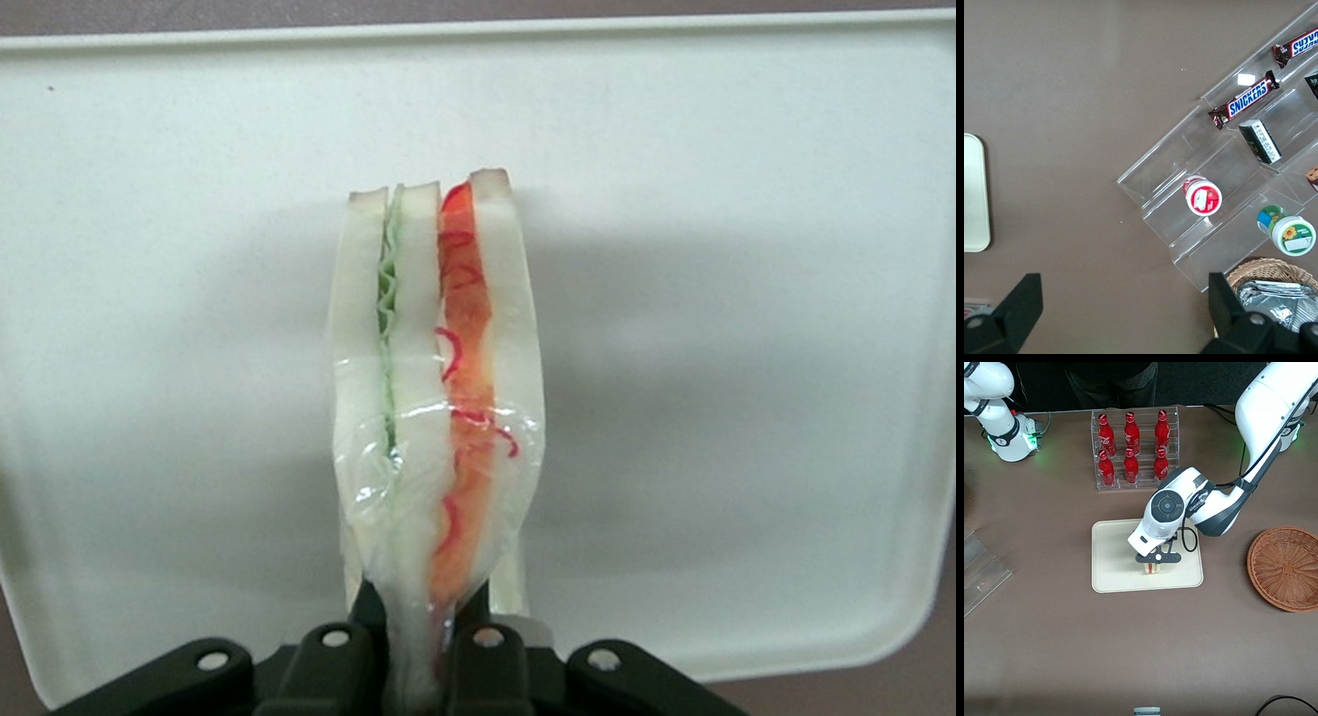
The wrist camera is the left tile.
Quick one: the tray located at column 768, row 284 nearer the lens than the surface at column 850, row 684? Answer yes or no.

Yes

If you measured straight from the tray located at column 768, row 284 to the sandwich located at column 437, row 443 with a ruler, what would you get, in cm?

16.6

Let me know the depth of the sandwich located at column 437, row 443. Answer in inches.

5.6

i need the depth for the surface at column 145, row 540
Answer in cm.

26.9

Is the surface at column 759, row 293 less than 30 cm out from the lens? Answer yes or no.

Yes

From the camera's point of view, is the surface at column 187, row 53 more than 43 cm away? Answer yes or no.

No

